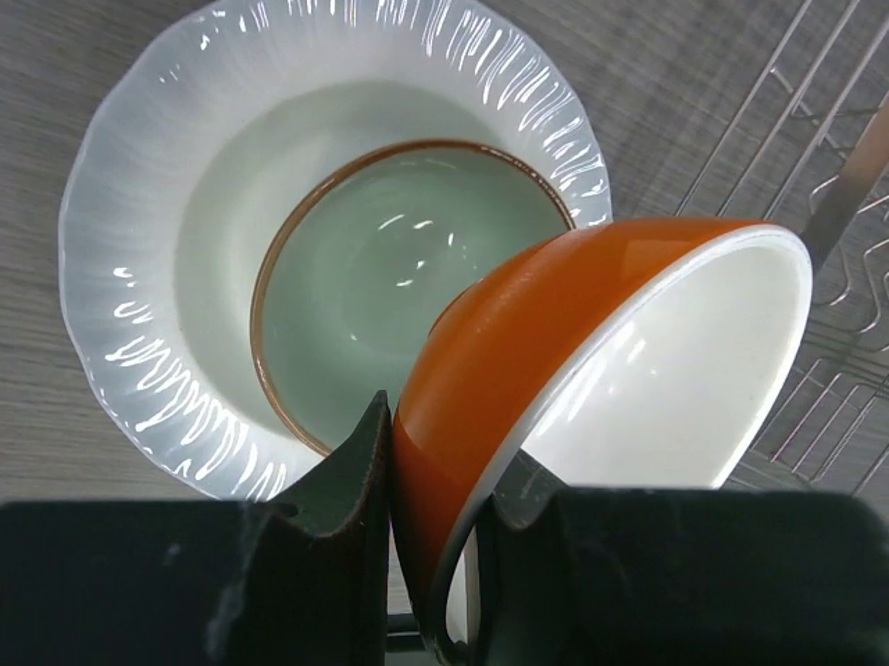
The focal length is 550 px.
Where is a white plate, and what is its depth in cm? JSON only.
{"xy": [252, 97], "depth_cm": 17.0}
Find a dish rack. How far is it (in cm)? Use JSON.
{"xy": [820, 90], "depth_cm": 31.1}
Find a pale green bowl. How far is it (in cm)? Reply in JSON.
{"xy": [335, 340], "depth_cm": 22.2}
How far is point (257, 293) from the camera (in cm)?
16.0
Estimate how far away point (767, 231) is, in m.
0.104
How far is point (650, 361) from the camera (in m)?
0.156
